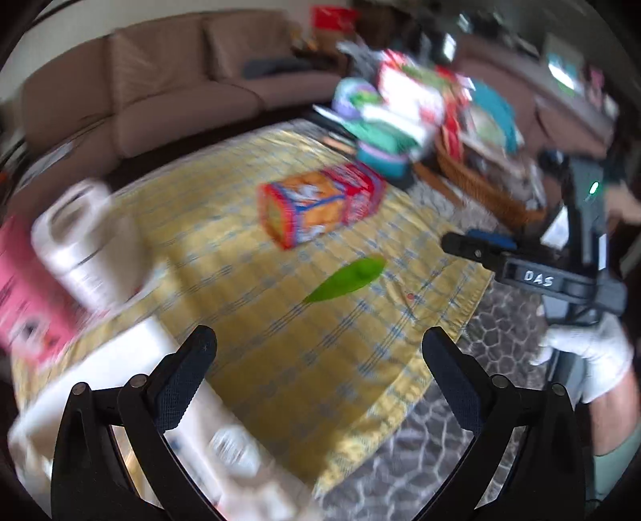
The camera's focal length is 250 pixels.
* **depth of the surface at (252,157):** 45.4 centimetres.
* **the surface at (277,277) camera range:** 28.6 centimetres.
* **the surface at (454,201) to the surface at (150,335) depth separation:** 28.8 centimetres.
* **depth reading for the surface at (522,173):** 35.9 centimetres.
